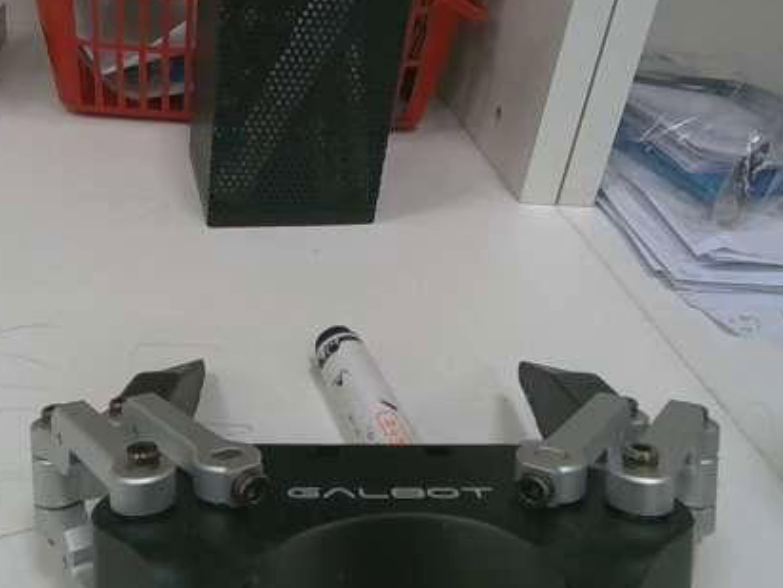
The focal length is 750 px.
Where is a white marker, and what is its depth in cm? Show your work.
Position in the image: (360, 394)
Edge pixels: (332, 406), (384, 378)
Size in the image = √((384 − 332)² + (406 − 378)²) = 59 px
True size ≈ 1.7 cm
Depth = focal length × true size / size in the image = 750 × 1.7 / 59 = 21.6 cm
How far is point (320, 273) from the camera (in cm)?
28.1
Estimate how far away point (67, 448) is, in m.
0.14
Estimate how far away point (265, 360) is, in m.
0.23
